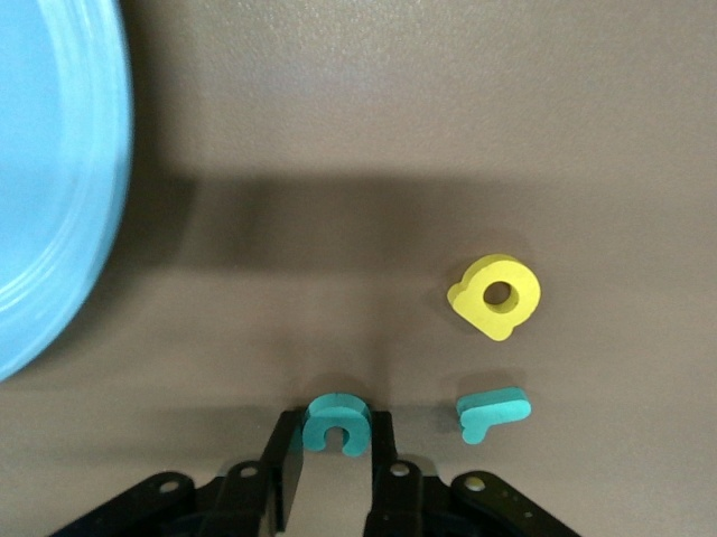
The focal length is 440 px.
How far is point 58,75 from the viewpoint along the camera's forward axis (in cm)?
11.0

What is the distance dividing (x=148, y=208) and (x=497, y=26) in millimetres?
112

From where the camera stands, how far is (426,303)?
0.474ft

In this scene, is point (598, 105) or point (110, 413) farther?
point (110, 413)

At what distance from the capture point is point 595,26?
0.116m

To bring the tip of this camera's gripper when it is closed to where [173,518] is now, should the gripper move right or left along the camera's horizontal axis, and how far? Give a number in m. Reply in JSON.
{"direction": "left", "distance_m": 0.035}

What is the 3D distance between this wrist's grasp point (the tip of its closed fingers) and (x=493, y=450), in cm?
6.2

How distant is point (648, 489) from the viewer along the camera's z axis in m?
0.177

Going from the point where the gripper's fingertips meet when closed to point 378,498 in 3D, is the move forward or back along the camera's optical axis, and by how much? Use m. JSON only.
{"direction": "back", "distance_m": 0.062}

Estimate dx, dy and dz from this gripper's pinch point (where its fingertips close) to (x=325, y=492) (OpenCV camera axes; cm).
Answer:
(-0.4, 2.6, 0.9)

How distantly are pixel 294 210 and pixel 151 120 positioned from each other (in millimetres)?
47

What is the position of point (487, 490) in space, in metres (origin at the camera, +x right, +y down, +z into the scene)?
(0.031, 0.053, 0.106)

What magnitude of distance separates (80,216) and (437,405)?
130mm

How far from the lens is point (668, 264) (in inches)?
5.57

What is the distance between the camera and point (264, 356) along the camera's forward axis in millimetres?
150

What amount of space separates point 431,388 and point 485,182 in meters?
0.075

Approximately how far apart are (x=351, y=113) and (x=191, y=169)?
0.161 feet

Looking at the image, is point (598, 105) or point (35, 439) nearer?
point (598, 105)

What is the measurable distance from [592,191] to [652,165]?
19mm

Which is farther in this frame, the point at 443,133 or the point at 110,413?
the point at 110,413

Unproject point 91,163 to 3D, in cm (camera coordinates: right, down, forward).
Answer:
(-7.2, -2.9, 11.5)

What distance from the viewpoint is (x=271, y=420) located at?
160mm

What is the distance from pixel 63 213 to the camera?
0.400 feet

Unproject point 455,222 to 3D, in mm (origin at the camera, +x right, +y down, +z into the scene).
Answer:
(29, -16, 135)

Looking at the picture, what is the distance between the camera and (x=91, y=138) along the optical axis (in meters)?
0.113
